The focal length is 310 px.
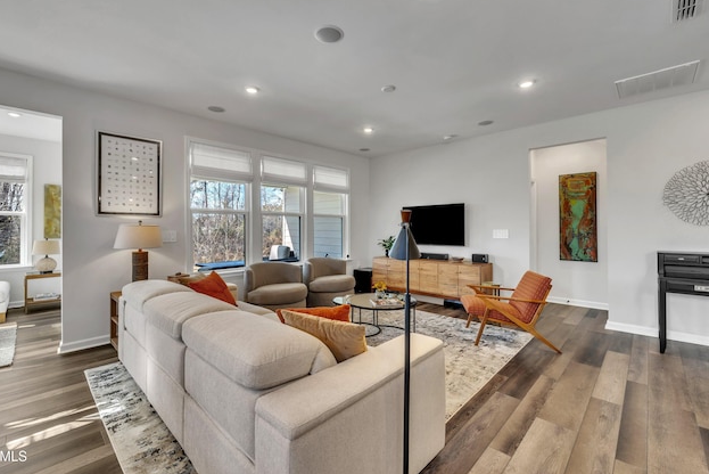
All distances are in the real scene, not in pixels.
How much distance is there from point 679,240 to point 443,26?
3.69 m

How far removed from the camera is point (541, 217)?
18.4 feet

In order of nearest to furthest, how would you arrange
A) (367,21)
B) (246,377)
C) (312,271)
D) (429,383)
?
1. (246,377)
2. (429,383)
3. (367,21)
4. (312,271)

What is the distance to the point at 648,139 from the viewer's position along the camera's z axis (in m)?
3.78

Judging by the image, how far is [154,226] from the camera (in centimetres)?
351

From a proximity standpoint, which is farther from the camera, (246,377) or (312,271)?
(312,271)

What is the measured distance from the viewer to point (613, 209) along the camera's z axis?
13.2ft

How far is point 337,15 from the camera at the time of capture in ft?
7.29

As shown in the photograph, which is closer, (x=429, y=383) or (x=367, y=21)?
(x=429, y=383)

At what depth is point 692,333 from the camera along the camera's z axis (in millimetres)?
3516

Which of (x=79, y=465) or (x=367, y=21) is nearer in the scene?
(x=79, y=465)

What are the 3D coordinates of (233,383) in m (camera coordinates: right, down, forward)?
(-0.49, 0.60, 1.28)

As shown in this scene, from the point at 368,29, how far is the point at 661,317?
403 centimetres

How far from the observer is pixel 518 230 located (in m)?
4.88

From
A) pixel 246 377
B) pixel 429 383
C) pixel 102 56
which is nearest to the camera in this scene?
pixel 246 377

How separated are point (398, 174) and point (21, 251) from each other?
6700mm

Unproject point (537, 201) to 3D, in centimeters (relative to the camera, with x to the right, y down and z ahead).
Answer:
(330, -65, 562)

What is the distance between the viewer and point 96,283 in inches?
137

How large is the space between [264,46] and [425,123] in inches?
105

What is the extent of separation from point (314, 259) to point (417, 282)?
183cm

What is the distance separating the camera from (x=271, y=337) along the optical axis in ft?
4.26

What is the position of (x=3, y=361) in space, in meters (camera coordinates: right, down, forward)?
(-3.34, 1.18, 2.97)

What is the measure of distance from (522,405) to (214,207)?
4269mm
